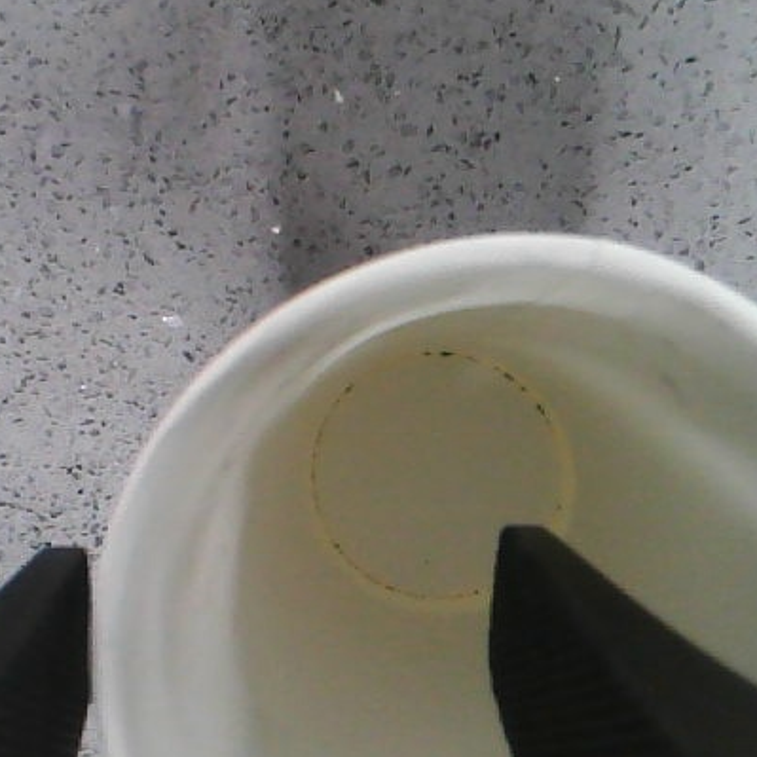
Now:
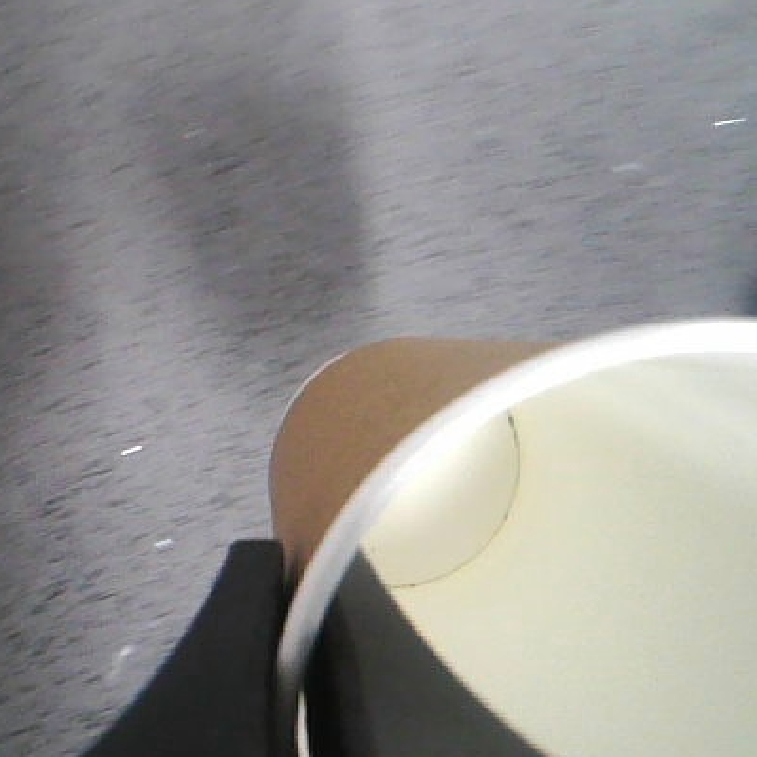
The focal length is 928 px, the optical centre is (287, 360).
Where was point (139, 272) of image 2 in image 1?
[714, 210]
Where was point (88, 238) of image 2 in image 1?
[651, 153]
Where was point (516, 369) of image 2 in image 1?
moved
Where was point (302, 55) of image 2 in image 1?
out of view
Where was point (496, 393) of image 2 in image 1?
moved
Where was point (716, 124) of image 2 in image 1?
out of view
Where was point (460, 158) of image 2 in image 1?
out of view
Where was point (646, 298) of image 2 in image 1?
out of view
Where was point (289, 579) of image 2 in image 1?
on the gripper
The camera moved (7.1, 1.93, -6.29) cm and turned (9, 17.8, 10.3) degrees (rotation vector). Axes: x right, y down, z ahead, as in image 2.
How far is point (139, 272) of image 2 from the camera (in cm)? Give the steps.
In image 1: (714, 210)
Lens distortion: small
Corrected for the turn = (714, 210) rotated by (-9, -17.8, -10.3) degrees = (379, 321)
Parallax in x = 379 − 139 = 240 px
Pixels from centre = 379 − 287 = 92 px
Depth = (focal length × move right − pixels from centre × move ahead) / parallax = (928 × 7.1 − 92 × (-6.29)) / 240 = (6588.8 − (-578.68)) / 240 = 7167.48 / 240 = 29.9 cm
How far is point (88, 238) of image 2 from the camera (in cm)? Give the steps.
In image 1: (651, 153)
Lens distortion: small
Corrected for the turn = (651, 153) rotated by (-9, -17.8, -10.3) degrees = (316, 279)
Parallax in x = 316 − 88 = 228 px
Pixels from centre = 316 − 287 = 29 px
Depth = (focal length × move right − pixels from centre × move ahead) / parallax = (928 × 7.1 − 29 × (-6.29)) / 228 = (6588.8 − (-182.41)) / 228 = 6771.21 / 228 = 29.7 cm
